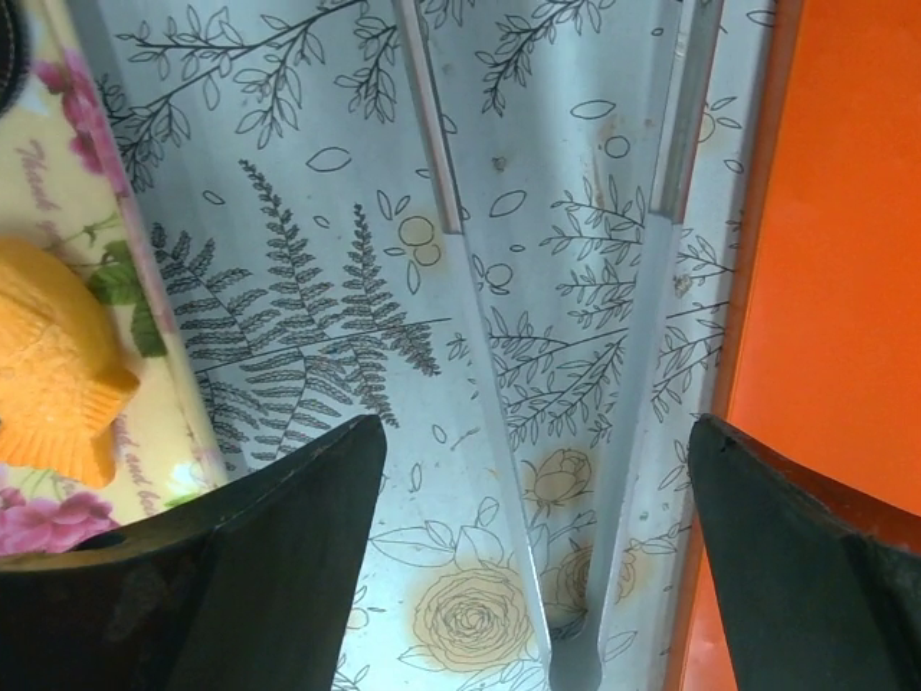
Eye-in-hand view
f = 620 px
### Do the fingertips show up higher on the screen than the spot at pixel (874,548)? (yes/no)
Yes

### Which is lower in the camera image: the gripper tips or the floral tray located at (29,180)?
The gripper tips

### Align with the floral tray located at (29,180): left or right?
Left

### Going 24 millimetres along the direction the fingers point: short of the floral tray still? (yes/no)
Yes

